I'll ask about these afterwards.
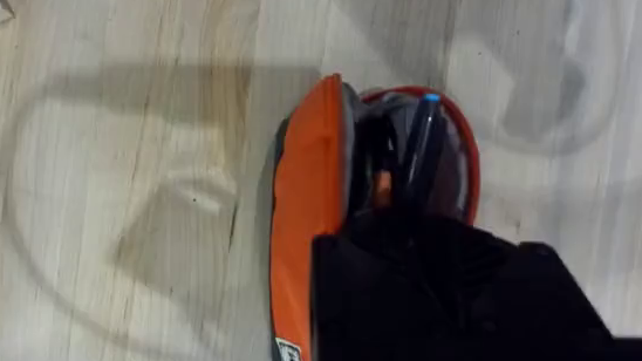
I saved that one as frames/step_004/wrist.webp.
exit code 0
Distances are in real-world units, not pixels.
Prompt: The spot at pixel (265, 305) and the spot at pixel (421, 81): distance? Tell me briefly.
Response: Around 18.8 centimetres.

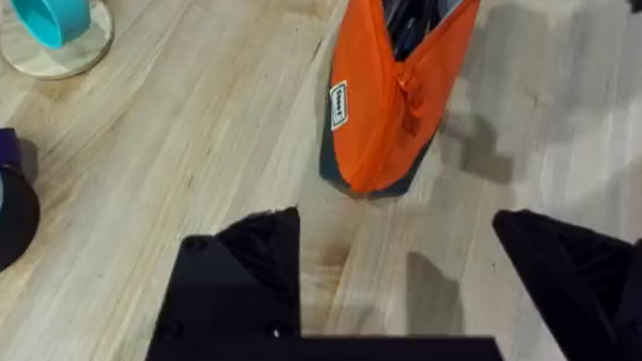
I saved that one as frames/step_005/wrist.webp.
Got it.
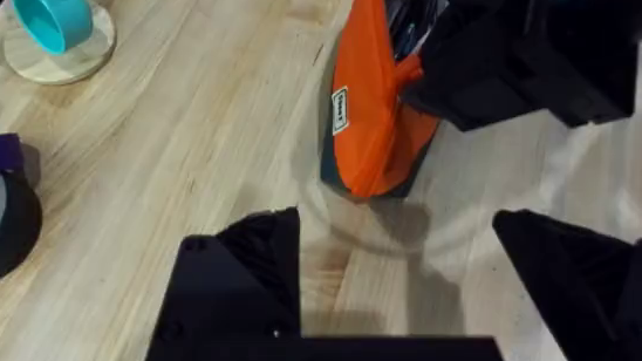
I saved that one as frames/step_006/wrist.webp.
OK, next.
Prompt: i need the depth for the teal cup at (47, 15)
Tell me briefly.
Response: 34.3 centimetres, roughly.

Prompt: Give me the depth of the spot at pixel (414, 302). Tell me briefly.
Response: Close to 33.7 centimetres.

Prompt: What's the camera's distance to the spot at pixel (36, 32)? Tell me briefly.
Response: That's 34.7 centimetres.

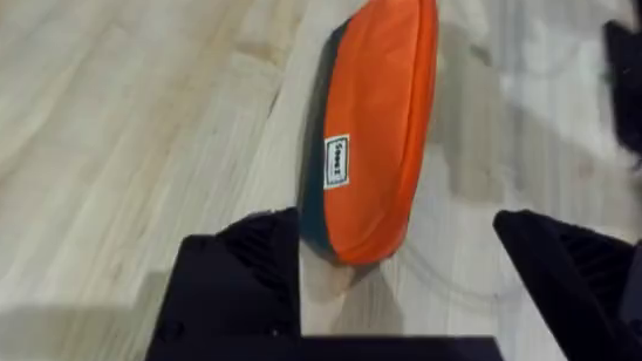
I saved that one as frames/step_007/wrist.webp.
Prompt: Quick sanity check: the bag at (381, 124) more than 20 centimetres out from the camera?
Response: Yes.

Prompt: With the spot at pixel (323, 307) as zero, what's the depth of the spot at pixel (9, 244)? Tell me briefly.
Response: Estimated -5.8 centimetres.

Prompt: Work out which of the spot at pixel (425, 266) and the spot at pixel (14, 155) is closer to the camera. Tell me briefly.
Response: The spot at pixel (14, 155) is closer.

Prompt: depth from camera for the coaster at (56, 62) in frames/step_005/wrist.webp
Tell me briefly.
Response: It's roughly 37.9 centimetres from the lens.

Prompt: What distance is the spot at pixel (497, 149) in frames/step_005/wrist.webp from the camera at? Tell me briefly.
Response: Roughly 38.9 centimetres.

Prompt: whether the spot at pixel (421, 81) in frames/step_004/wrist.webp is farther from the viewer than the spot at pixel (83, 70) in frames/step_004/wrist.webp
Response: Yes.

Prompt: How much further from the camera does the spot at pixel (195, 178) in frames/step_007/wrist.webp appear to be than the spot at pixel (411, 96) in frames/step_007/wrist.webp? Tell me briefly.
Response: The gap is 4.8 centimetres.

